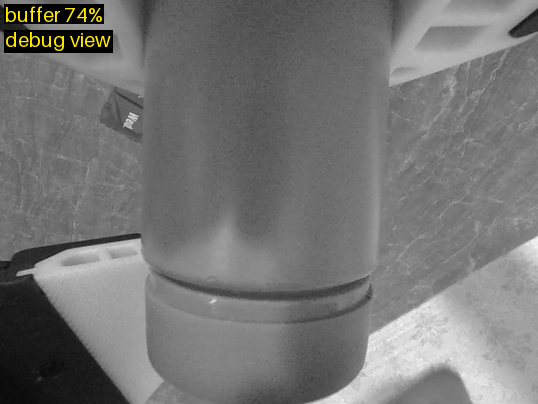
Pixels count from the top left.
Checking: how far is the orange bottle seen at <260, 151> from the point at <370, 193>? Approx. 2 centimeters.
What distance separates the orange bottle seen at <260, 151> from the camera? Approx. 6 centimeters.
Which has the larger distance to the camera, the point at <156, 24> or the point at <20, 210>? The point at <20, 210>.
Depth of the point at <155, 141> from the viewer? Approx. 6 centimeters.
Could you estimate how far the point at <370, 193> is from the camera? Approx. 6 centimeters.
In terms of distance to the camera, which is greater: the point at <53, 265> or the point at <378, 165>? The point at <53, 265>.
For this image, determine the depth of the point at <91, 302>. Approx. 9 centimeters.
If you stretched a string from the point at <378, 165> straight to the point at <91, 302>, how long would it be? Approx. 9 centimeters.
